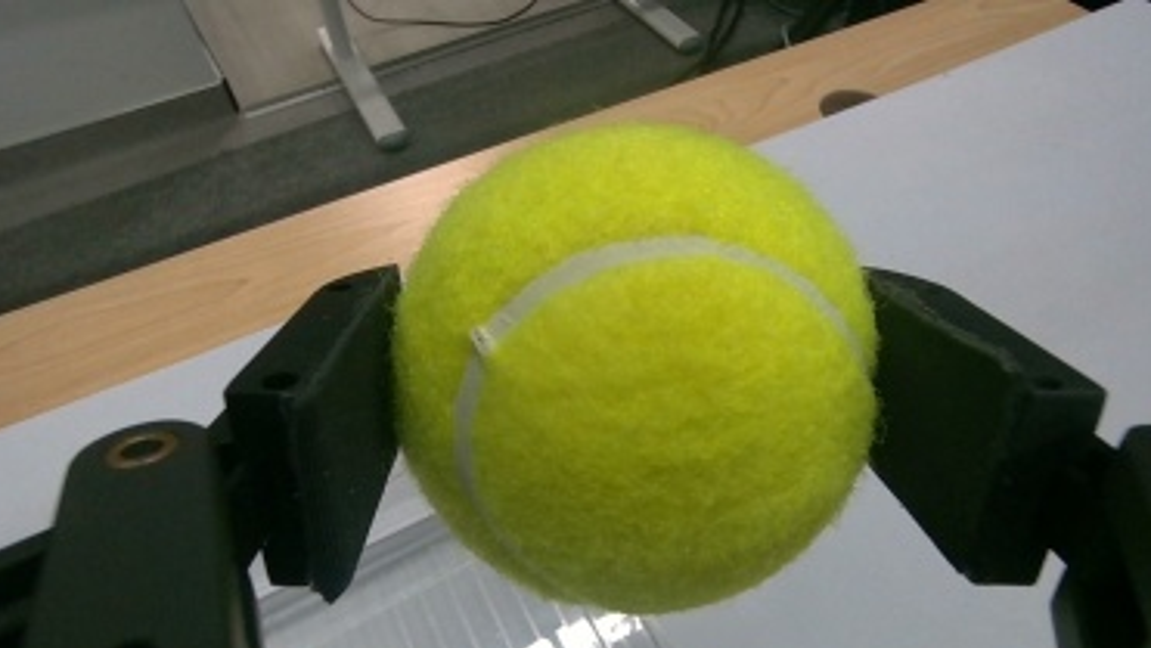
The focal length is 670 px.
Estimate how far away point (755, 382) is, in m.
0.081
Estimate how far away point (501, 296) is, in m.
0.083
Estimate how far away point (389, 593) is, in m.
0.246
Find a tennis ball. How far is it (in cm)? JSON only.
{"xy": [634, 342], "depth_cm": 7.9}
